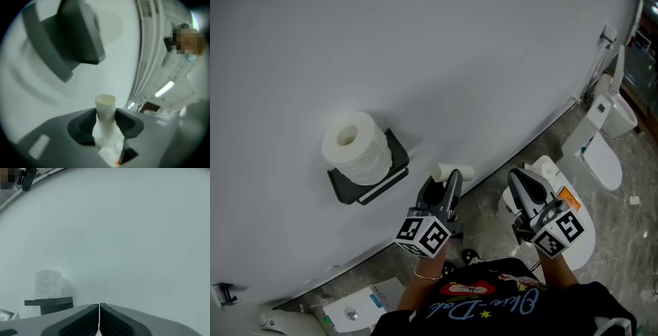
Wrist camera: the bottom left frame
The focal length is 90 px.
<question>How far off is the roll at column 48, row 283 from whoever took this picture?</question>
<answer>26.5 cm</answer>
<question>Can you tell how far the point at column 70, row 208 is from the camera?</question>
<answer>57.8 cm</answer>
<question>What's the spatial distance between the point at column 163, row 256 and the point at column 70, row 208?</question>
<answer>61.9 cm</answer>
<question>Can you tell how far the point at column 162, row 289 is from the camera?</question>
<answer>29.6 cm</answer>
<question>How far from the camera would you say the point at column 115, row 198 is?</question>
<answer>54.3 cm</answer>
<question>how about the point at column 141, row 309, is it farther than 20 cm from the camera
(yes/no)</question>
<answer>yes</answer>
